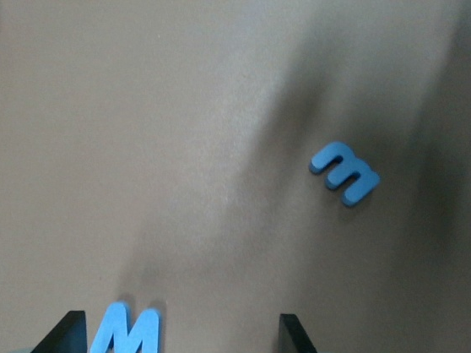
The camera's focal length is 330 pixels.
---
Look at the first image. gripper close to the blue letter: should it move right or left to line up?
Left.
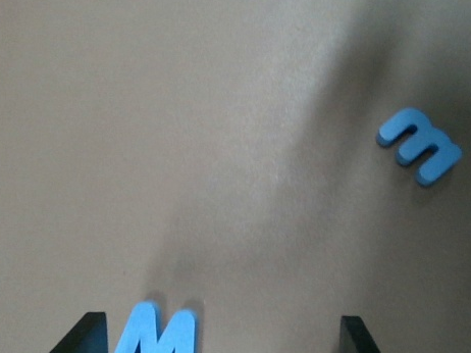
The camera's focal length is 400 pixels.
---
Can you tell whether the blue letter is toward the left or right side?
Left.
